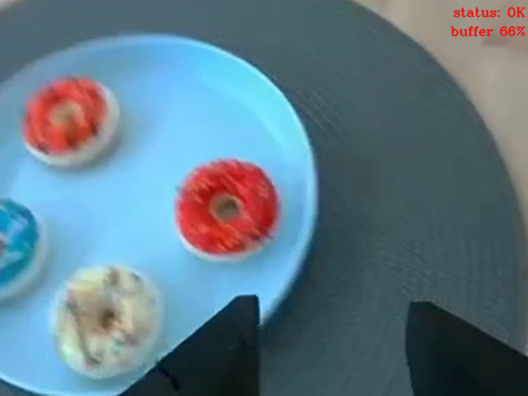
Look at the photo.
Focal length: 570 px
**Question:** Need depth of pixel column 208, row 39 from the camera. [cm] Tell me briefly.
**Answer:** I'd estimate 30.6 centimetres.

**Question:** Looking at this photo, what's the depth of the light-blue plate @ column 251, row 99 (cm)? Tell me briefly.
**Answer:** About 28.4 centimetres.

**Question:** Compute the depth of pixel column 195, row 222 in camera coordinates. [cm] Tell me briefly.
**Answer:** The camera is 24.2 centimetres from pixel column 195, row 222.

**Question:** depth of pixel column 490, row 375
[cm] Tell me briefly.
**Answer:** Its depth is about 7.2 centimetres.

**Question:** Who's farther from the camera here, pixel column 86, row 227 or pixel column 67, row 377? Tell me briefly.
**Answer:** The more distant is pixel column 86, row 227.

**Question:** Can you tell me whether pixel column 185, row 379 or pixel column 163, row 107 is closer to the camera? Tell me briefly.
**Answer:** Pixel column 185, row 379, I think.

